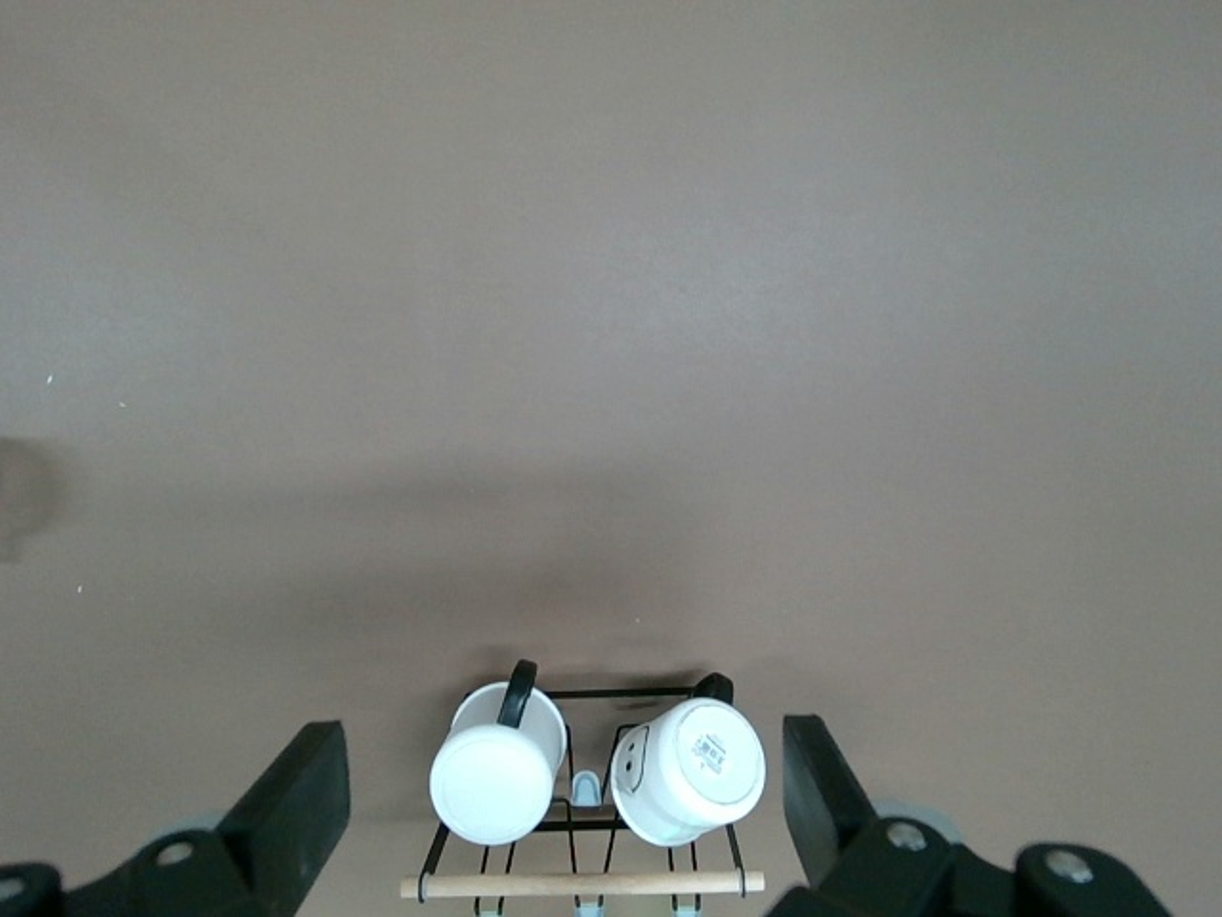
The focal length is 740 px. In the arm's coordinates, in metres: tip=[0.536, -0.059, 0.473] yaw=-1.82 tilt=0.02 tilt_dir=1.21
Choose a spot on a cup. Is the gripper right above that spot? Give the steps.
Cup: pixel (499, 759)
Spot straight below the gripper: (607, 467)
Gap right in the image ≈ -0.075 m
Gap up in the image ≈ -0.186 m
Image right, in the arm's axes = (cos(yaw), sin(yaw)) = (cos(-1.82), sin(-1.82)) = (-0.247, -0.969)
Image up, in the arm's axes = (-sin(yaw), cos(yaw)) = (0.969, -0.247)
Move = gap right · image right + gap up · image up = -0.075 · (-0.247, -0.969) + (-0.186) · (0.969, -0.247) = (-0.162, 0.119) m
Goal = tip + move = (0.536, -0.059) + (-0.162, 0.119) = (0.374, 0.060) m
Distance to move = √((-0.162)² + 0.119²) = 0.201 m
Lined up (within 0.02 m)? 0.201 ≥ 0.02, so no
